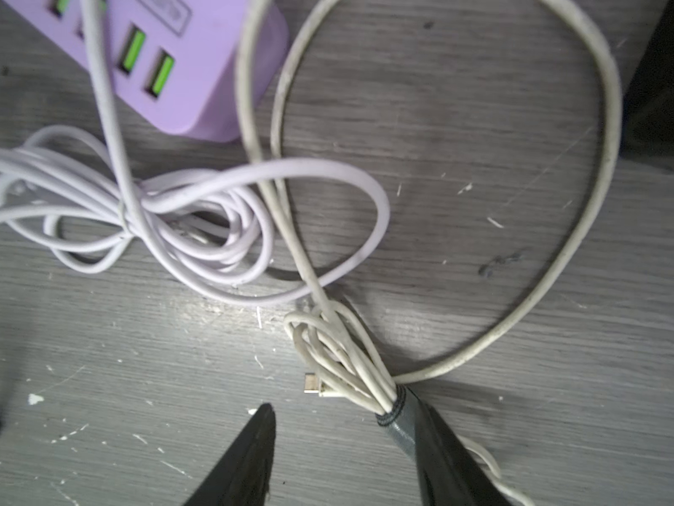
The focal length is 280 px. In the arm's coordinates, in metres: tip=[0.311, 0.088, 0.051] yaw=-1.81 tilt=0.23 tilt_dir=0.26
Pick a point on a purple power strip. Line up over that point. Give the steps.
Purple power strip: at (191, 30)
Spot straight below the gripper: (357, 374)
Error right in the image ≈ -0.044 m
Error up in the image ≈ 0.107 m
Image right, in the arm's axes = (cos(yaw), sin(yaw)) = (cos(-1.81), sin(-1.81)) = (-0.237, -0.972)
Image up, in the arm's axes = (-sin(yaw), cos(yaw)) = (0.972, -0.237)
Move = error right × image right + error up × image up = -0.044 × (-0.237, -0.972) + 0.107 × (0.972, -0.237) = (0.114, 0.017) m
Goal = tip + move = (0.311, 0.088) + (0.114, 0.017) = (0.425, 0.105) m
Distance to move = √(0.114² + 0.017²) = 0.115 m
Lined up to begin with (within 0.02 m)? 0.115 ≥ 0.02, so no
